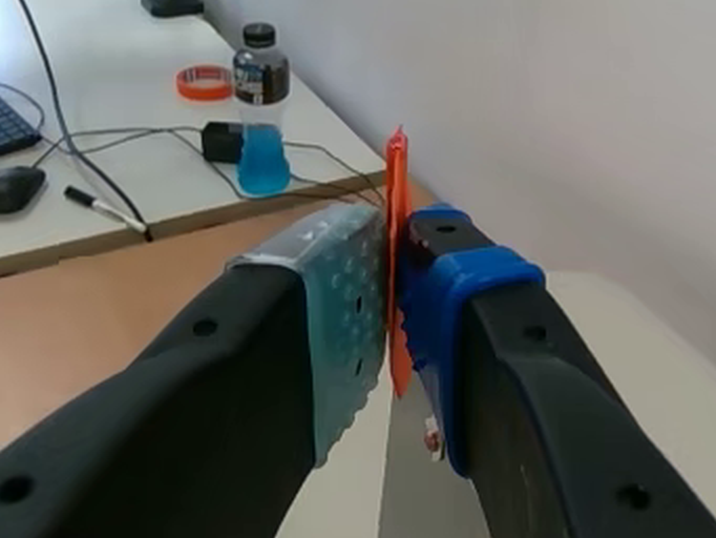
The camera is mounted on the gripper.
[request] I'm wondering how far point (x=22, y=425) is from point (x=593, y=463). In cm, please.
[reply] 83.5 cm
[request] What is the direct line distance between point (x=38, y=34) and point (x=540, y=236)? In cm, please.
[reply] 101.6 cm
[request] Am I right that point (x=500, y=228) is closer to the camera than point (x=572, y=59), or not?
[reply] No
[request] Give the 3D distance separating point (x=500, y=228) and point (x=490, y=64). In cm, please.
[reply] 20.5 cm
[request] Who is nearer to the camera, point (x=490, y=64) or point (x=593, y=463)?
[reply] Point (x=593, y=463)
